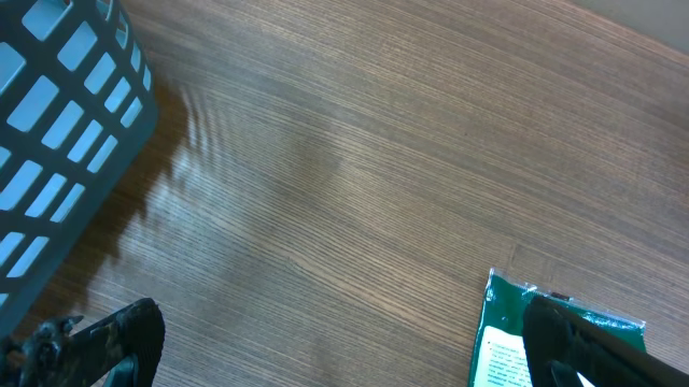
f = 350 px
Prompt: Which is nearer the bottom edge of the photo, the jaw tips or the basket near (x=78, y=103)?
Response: the jaw tips

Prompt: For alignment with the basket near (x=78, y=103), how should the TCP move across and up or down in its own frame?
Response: 0.143 m left, 0.034 m up

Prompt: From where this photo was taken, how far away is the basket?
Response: 0.186 m

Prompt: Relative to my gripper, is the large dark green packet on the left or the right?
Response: right

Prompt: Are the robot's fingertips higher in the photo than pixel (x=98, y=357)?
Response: yes

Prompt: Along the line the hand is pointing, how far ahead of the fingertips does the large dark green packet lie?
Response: 0.141 m

